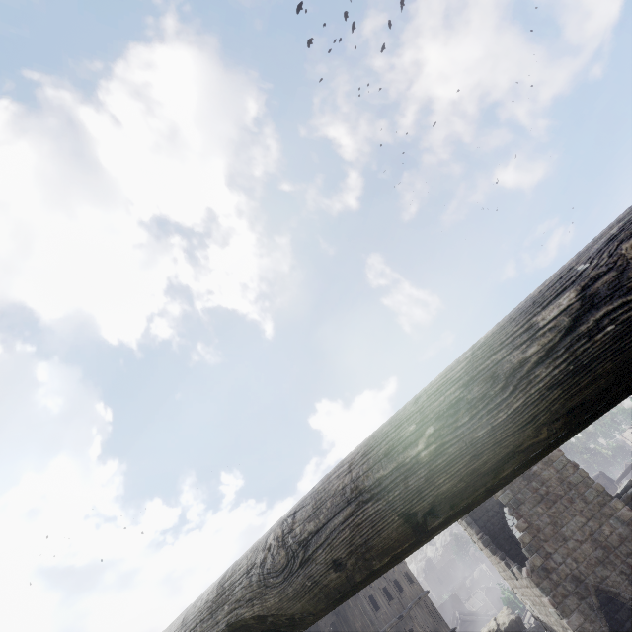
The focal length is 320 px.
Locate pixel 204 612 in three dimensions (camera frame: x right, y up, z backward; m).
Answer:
(-0.60, -1.59, -1.69)

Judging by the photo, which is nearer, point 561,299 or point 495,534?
point 561,299

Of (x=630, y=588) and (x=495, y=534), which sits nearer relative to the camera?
(x=630, y=588)

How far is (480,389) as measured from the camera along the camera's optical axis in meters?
1.15

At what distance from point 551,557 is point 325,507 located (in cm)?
2048

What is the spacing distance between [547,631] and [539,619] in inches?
31.8

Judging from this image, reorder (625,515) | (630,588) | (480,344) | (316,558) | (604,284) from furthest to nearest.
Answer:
1. (625,515)
2. (630,588)
3. (316,558)
4. (480,344)
5. (604,284)

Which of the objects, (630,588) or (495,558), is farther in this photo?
(495,558)

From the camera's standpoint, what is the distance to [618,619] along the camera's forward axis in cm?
1678

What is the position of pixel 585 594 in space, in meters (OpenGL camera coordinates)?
(11.88, -12.32, -13.95)

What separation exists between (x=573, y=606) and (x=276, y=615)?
66.6 ft

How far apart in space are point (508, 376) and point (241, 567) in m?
1.63

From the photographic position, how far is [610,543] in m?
14.8

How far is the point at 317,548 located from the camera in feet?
4.51

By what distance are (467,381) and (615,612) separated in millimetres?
27126

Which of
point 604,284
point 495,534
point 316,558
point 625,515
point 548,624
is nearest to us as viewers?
point 604,284

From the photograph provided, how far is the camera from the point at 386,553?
127 centimetres

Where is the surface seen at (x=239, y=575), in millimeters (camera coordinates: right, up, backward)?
(-396, -1341, -1635)

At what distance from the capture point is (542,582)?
14.5 metres

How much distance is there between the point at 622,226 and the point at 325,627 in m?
29.1

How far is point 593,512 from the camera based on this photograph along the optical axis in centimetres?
1560

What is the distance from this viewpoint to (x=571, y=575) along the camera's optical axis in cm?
1444

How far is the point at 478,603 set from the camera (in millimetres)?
78438
